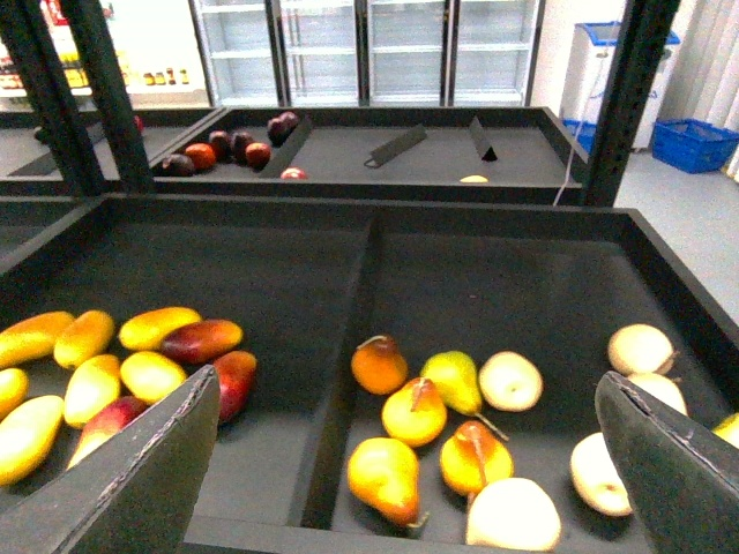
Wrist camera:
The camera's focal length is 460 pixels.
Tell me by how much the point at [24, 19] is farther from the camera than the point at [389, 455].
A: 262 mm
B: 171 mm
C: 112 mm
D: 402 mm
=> D
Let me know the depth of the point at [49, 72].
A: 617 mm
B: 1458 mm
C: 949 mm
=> C
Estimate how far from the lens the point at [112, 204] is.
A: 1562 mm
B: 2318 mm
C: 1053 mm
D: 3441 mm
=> C
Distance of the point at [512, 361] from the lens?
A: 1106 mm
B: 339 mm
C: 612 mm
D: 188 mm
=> C
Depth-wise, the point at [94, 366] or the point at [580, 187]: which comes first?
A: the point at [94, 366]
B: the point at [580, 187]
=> A
